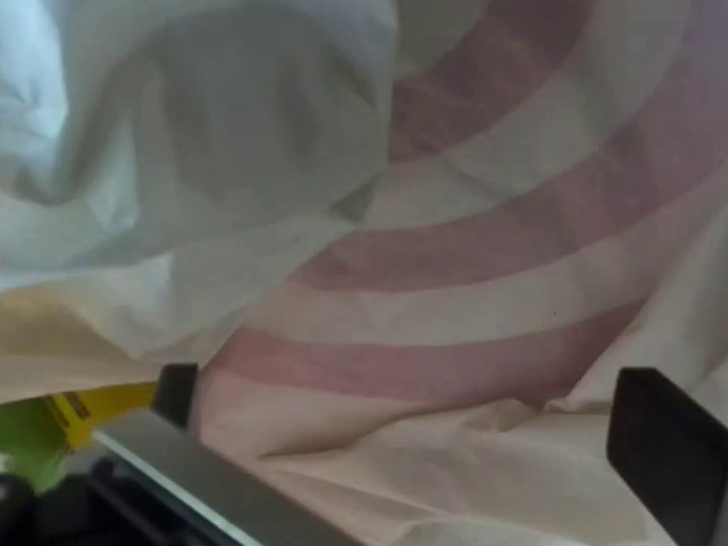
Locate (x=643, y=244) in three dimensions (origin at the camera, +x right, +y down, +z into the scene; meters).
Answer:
(0.076, -0.008, 0.225)

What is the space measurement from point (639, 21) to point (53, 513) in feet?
0.557

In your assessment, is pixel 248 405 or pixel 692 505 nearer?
pixel 692 505

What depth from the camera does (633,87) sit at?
20.3cm

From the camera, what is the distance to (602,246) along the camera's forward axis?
0.745 ft

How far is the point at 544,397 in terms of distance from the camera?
0.253 metres

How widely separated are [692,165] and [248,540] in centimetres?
16.8

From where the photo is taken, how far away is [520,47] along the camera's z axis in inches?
7.95

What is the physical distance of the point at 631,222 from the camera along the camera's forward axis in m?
0.222

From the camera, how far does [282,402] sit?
264mm

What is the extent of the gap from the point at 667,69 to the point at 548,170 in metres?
0.037

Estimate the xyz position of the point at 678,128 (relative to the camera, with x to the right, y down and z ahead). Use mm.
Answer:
(78, -36, 207)

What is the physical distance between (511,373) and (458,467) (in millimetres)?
34

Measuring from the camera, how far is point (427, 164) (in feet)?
0.734

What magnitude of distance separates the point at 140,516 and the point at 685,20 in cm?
16.8

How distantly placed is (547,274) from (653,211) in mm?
33

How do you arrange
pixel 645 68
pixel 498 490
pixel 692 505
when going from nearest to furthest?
1. pixel 692 505
2. pixel 645 68
3. pixel 498 490

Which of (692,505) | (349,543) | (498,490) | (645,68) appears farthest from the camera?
(498,490)

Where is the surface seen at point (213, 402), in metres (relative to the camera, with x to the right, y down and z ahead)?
(-0.053, 0.045, 0.264)

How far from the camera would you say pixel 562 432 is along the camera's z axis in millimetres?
243

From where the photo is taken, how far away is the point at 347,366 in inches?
10.27

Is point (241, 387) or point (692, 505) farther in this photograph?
point (241, 387)
